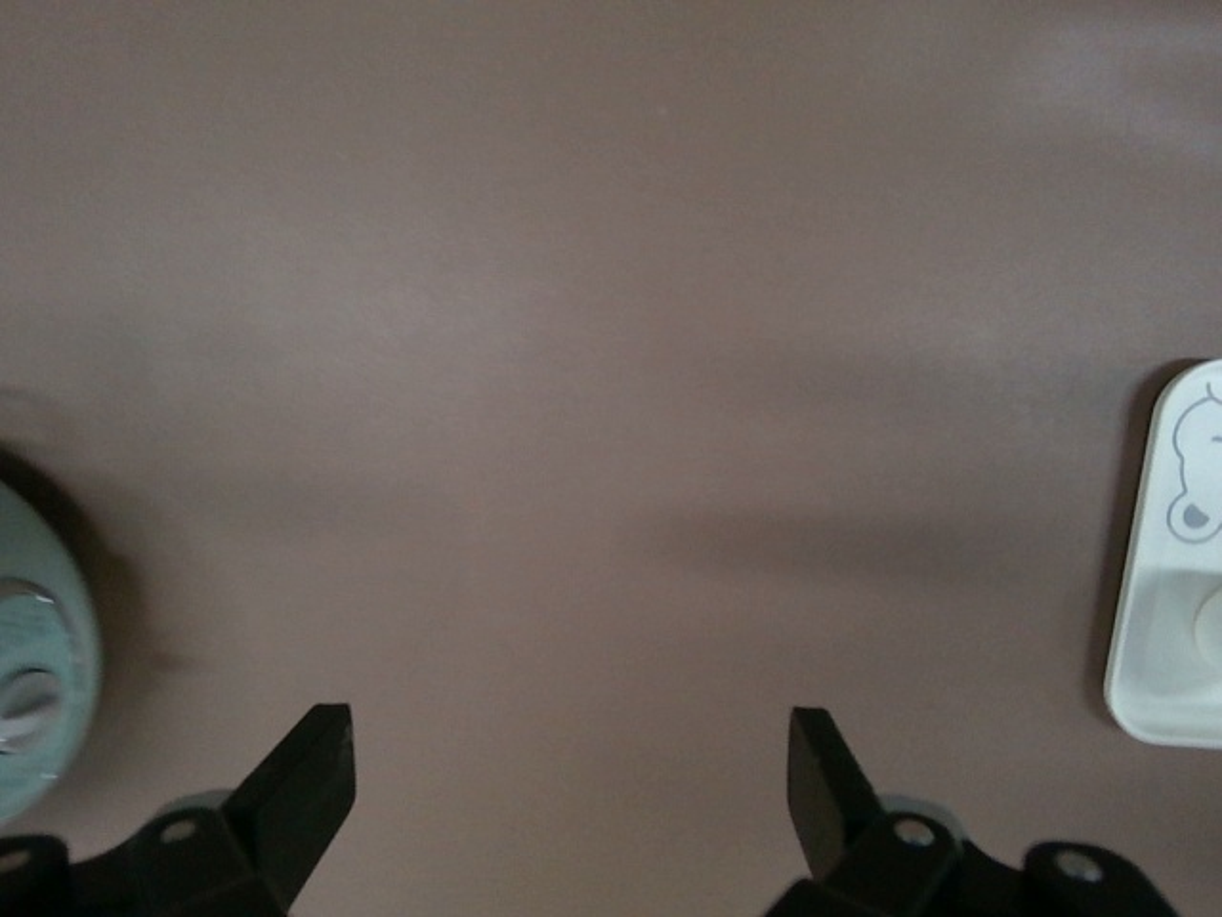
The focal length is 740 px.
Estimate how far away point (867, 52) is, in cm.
38.5
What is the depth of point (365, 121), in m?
0.399
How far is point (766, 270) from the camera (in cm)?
40.4
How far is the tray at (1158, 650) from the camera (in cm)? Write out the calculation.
Real span ≈ 20.5 cm
Edge pixels: (1162, 392), (1162, 744)
Span in pixels = 744 - 392 = 352 px
Distance = focal length × real span / span in pixels = 740 × 20.5 / 352 = 43.1 cm
